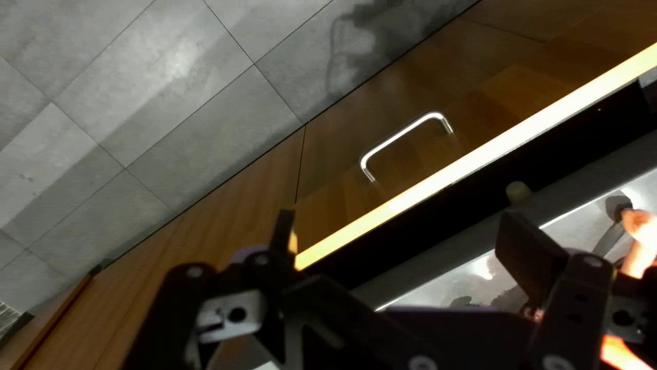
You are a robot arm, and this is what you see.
How far apart are point [50, 28] and point [159, 176] in real space, point to point (metres)?
Answer: 0.51
Tell me how far into the scene point [484, 313] sits, measured from the camera. Use metres.
Answer: 0.10
For this image, determine the depth of point [410, 88]. Use metres.
Answer: 0.82
Could you work out the distance between point [410, 88] and point [484, 313] (metres)?
Answer: 0.78
Where along the depth axis is point [162, 204], counting from the camera (metres)?
Answer: 1.34
distance point [162, 204] and point [86, 289]
Use metres.
Answer: 0.40
